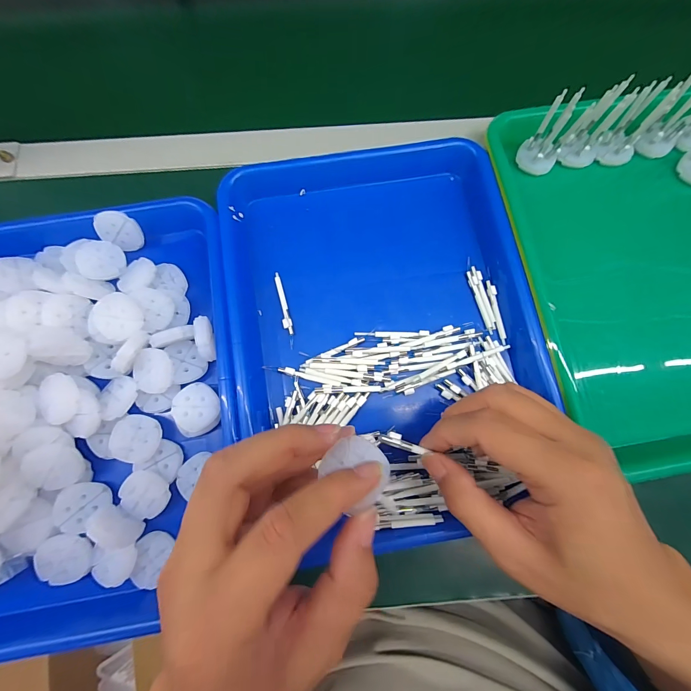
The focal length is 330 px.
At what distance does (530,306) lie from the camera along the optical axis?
26.9 centimetres

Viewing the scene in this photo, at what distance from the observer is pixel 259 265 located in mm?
297

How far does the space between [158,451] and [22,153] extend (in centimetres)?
34.5

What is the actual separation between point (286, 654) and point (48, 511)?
22.1 centimetres

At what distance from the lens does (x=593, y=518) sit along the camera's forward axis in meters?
0.154

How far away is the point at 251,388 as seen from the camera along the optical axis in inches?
10.95

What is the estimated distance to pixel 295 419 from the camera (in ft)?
0.879

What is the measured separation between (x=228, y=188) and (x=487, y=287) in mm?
245

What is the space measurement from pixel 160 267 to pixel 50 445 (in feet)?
0.532

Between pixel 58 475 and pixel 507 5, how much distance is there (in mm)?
1753

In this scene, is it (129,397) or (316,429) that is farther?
(129,397)

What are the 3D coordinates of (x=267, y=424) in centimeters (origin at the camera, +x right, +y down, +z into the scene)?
(-6.5, 6.6, 27.5)

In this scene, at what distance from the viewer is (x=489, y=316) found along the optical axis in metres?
0.290

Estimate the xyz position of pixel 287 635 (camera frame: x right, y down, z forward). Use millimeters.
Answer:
(-25, 128, 144)

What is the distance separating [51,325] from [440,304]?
0.319 meters

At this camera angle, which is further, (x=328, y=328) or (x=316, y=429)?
(x=328, y=328)

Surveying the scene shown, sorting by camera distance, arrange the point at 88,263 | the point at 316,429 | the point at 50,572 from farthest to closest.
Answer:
the point at 88,263 > the point at 50,572 > the point at 316,429

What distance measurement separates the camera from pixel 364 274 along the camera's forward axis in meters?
0.302

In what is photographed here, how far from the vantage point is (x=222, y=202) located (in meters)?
0.286

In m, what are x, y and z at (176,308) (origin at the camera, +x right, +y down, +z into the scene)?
(-0.146, -0.032, 0.283)

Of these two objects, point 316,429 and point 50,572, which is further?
point 50,572

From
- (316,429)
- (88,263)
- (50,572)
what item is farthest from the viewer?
(88,263)

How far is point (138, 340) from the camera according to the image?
0.260 meters
